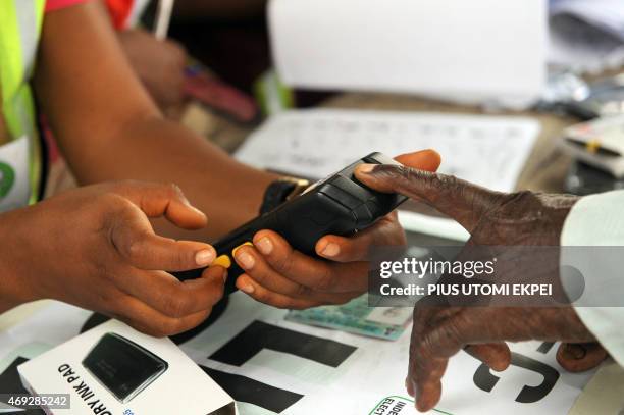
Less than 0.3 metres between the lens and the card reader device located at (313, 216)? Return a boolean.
False
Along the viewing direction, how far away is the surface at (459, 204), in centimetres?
69.1 centimetres
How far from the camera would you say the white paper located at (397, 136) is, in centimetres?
108.9 centimetres
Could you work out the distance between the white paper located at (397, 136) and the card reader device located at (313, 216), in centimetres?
39.2 centimetres
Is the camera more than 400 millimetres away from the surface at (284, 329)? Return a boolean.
True
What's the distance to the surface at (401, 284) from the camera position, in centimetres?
78.8 centimetres
